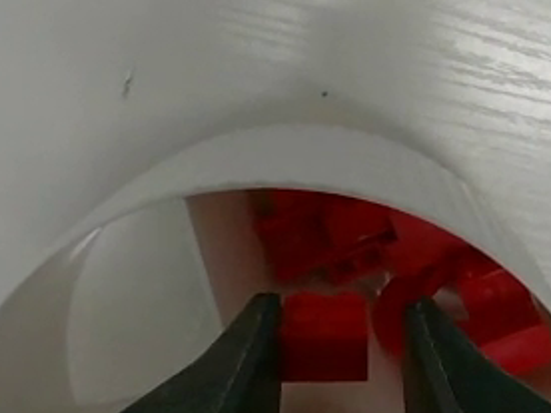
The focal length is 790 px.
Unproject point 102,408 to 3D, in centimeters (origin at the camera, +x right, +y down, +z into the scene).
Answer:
(-5.4, 6.4, 25.7)

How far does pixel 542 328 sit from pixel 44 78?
0.162 m

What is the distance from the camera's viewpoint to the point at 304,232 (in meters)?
0.216

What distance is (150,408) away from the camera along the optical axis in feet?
0.301

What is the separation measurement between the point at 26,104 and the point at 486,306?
5.95 inches

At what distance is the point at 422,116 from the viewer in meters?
0.234

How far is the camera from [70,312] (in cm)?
24.5

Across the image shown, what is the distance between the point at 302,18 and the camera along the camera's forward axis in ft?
0.754

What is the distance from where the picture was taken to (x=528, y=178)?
0.235 meters

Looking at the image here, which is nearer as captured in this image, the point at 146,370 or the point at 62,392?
the point at 62,392

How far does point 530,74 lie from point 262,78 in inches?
3.14

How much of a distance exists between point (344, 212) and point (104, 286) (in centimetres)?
8.7

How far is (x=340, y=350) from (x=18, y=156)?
151 millimetres

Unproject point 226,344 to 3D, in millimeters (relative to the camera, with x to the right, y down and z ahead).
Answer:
(-7, 20, 115)

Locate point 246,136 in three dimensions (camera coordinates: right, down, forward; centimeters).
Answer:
(-0.7, -1.9, 21.8)

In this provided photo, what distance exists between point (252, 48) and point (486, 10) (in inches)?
2.73

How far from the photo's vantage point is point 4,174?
25.5 cm

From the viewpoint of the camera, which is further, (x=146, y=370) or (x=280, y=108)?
(x=146, y=370)

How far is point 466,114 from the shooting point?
9.13 inches

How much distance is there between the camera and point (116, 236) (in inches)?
9.74
